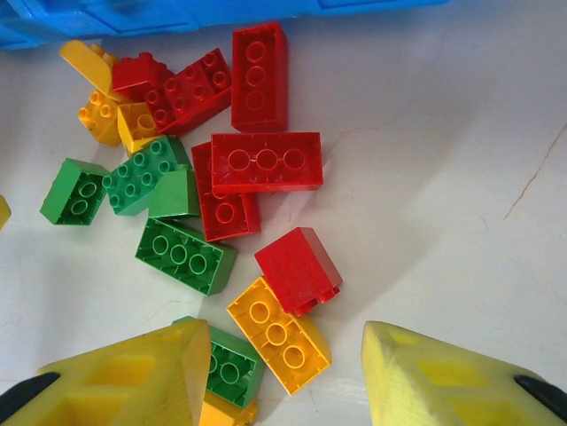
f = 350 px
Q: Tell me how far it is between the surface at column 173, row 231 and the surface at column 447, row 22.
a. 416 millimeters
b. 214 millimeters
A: b
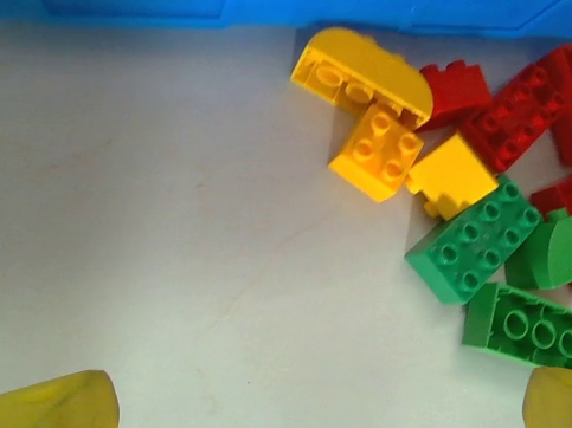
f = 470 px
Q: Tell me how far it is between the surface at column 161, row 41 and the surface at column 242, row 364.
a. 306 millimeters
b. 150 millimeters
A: b
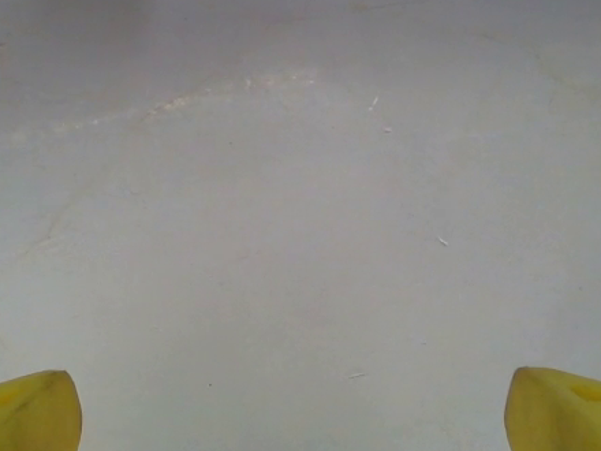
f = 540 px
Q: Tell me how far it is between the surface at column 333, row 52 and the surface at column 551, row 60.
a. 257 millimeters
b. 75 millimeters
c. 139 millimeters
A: b
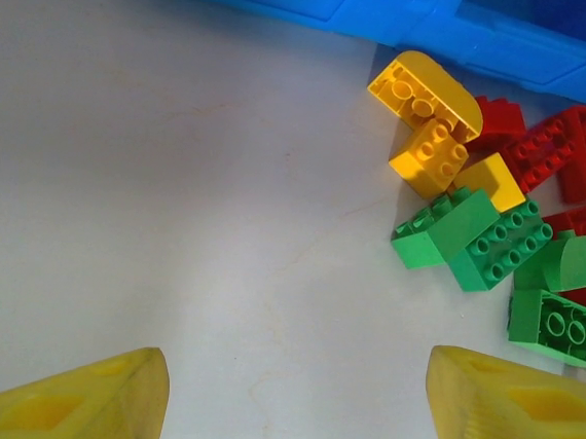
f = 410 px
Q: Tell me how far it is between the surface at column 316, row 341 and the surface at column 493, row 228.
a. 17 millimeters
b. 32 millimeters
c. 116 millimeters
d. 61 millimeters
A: c
